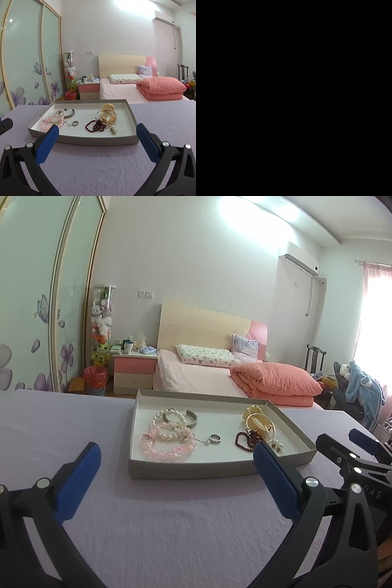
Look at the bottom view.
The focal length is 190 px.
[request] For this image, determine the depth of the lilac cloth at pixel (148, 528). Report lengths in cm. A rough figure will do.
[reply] 15 cm.
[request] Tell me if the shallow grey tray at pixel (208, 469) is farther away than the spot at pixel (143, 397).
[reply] No.
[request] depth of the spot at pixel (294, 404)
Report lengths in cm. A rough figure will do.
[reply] 136 cm.
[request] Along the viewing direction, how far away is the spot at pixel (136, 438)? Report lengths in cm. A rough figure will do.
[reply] 28 cm.
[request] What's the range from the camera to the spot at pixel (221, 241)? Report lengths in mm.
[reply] 1820 mm.
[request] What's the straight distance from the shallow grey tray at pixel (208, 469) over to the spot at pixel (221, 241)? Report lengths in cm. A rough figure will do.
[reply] 263 cm.
